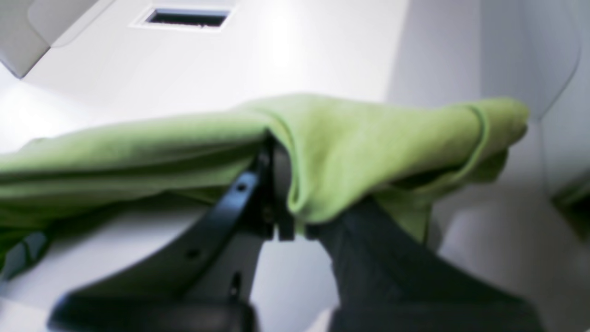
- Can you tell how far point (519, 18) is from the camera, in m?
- Approximately 0.389 m.
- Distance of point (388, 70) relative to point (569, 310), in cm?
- Approximately 32.1 cm.
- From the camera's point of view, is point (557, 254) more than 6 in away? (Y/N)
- Y.
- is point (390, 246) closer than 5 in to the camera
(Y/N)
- Y.
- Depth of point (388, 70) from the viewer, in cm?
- Approximately 36.9 cm.
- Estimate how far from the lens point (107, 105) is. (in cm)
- Approximately 41.9 cm.
